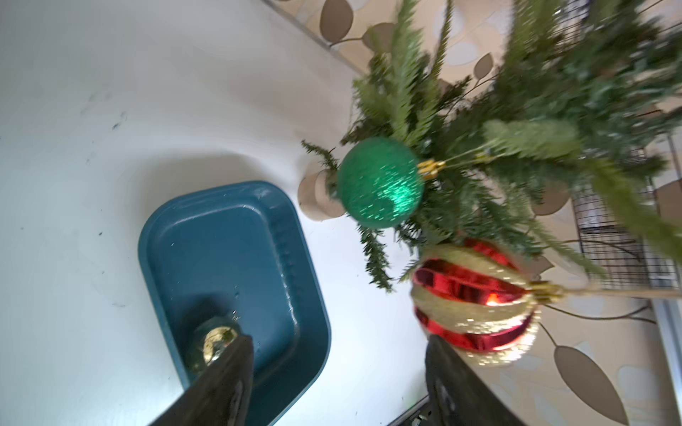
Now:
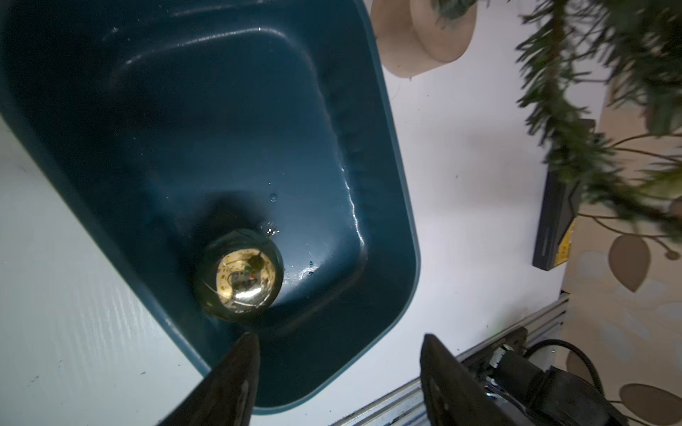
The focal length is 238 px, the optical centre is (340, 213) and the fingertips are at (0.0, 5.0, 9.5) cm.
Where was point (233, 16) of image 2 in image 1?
[226, 200]
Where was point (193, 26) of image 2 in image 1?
[207, 207]
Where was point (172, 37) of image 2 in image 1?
[194, 212]
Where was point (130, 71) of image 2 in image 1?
[169, 230]
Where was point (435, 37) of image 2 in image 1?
[329, 207]
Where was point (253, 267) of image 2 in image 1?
[226, 338]
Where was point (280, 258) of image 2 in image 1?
[242, 333]
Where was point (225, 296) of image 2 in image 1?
[207, 358]
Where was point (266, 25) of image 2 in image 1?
[244, 204]
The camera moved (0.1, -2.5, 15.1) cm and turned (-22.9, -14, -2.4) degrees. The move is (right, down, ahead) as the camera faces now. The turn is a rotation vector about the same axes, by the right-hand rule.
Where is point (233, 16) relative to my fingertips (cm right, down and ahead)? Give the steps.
Same point in image 1: (226, 200)
Lens distortion: small, but non-square pixels can throw off triangulation
Depth by eye ~ 14.7 cm
Right of the camera ~ -6.6 cm
Down from the camera ~ -11.4 cm
From the fingertips = (right, down, depth) - fingertips = (-6.6, -11.4, 14.7) - (0.0, 5.0, 9.5) = (-6.6, -16.4, 5.2) cm
Between the fingers? no
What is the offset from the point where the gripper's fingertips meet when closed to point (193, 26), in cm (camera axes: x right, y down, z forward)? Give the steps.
Same point in image 1: (207, 207)
Lens distortion: small, but non-square pixels can throw off triangulation
Depth by eye ~ 14.2 cm
Right of the camera ~ -8.8 cm
Down from the camera ~ -10.5 cm
From the fingertips = (right, down, depth) - fingertips = (-8.8, -10.5, 14.2) - (0.0, 5.0, 9.5) = (-8.8, -15.5, 4.7) cm
Between the fingers? no
